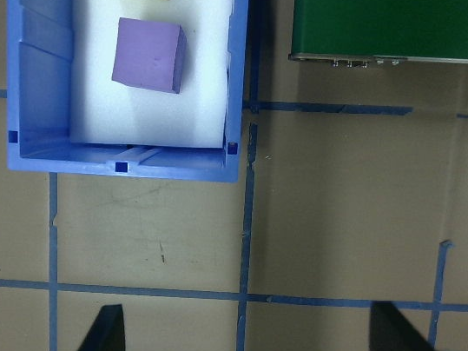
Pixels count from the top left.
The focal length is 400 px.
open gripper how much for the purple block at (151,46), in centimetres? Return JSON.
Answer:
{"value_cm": 7}
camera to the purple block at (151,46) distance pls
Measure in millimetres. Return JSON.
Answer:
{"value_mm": 369}
